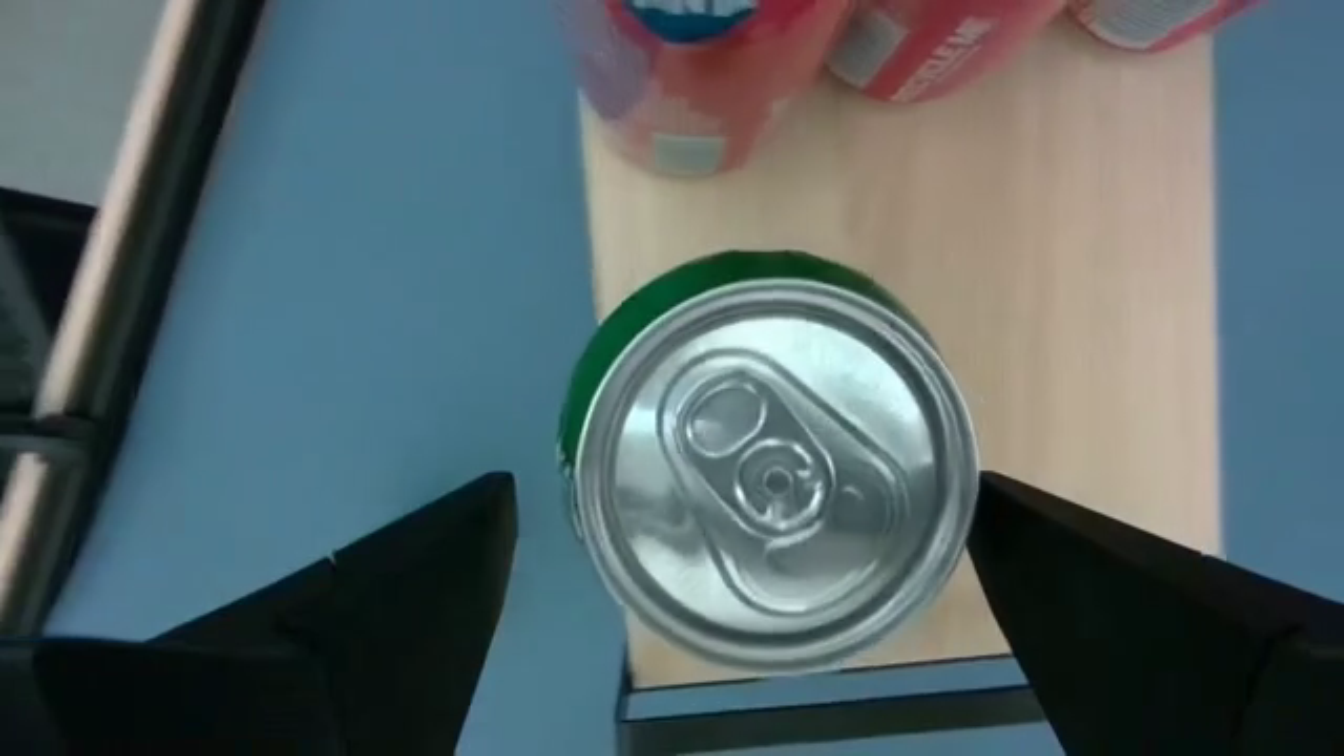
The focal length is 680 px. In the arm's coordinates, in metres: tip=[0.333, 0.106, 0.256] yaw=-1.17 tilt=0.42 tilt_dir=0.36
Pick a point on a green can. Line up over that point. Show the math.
Green can: at (778, 494)
Where the gripper would land: (742, 504)
Offset right in the image ≈ 0.004 m
Offset up in the image ≈ 0.003 m
Image right, in the arm's axes = (cos(yaw), sin(yaw)) = (cos(-1.17), sin(-1.17)) = (0.390, -0.921)
Image up, in the arm's axes = (-sin(yaw), cos(yaw)) = (0.921, 0.390)
Move = offset right * image right + offset up * image up = 0.004 * (0.390, -0.921) + 0.003 * (0.921, 0.390) = (0.004, -0.003) m
Target = tip + move = (0.333, 0.106) + (0.004, -0.003) = (0.337, 0.103) m
Distance to move = sqrt(0.004^2 + (-0.003)^2) = 0.005 m
Lined up before moving (within 0.02 m)? 0.005 < 0.02, so yes
